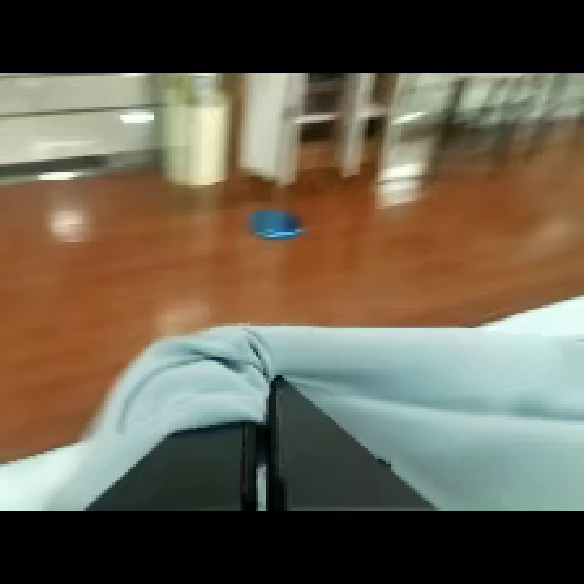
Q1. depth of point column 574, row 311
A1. Seen from the camera, point column 574, row 311 lies at a depth of 117.8 centimetres.

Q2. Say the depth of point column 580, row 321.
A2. The distance between the lens and point column 580, row 321 is 115.4 centimetres.

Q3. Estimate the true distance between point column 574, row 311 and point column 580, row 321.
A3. The actual distance between point column 574, row 311 and point column 580, row 321 is close to 3.0 centimetres.

